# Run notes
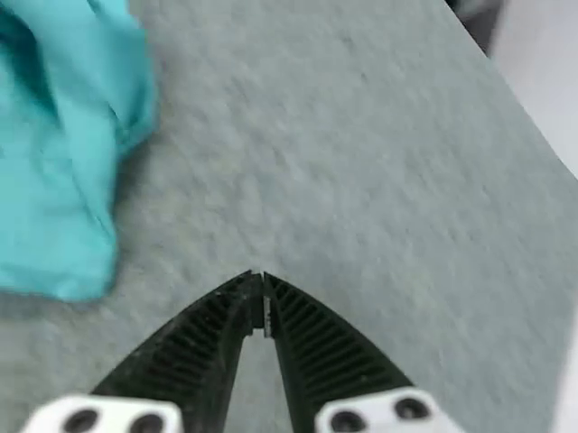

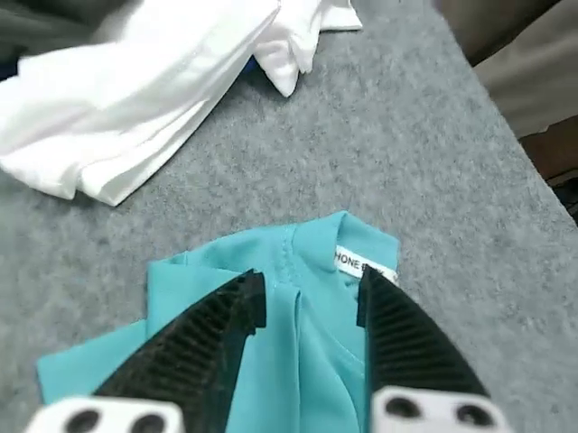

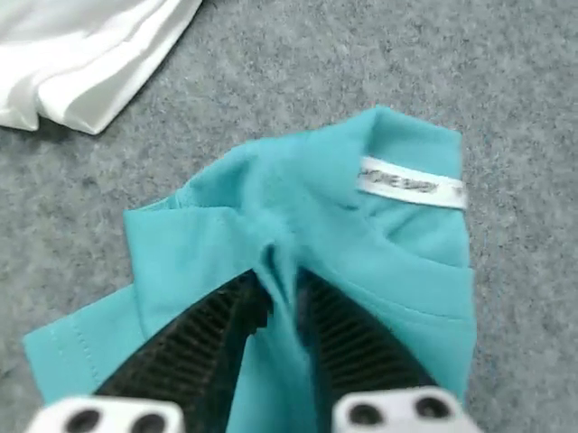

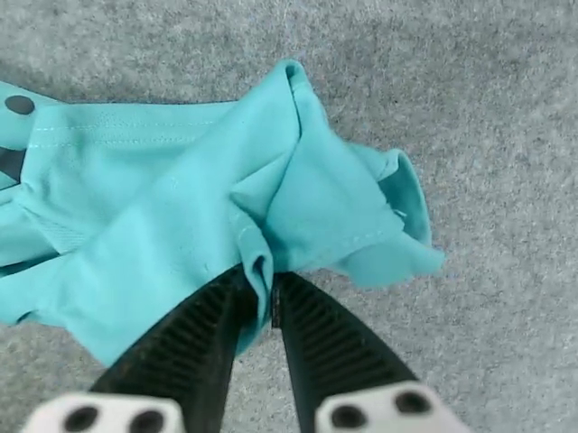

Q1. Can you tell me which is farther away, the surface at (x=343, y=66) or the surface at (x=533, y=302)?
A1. surface at (x=533, y=302)

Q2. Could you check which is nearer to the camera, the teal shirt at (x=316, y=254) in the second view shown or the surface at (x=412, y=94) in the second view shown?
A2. teal shirt at (x=316, y=254) in the second view shown

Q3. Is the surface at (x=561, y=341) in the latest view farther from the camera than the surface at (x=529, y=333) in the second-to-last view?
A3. Yes

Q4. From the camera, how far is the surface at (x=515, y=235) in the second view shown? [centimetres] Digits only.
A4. 26.9

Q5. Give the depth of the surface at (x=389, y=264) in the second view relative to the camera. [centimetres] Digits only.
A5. 23.1

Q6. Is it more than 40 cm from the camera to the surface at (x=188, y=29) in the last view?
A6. No

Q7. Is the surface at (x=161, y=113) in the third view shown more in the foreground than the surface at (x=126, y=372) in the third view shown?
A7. No

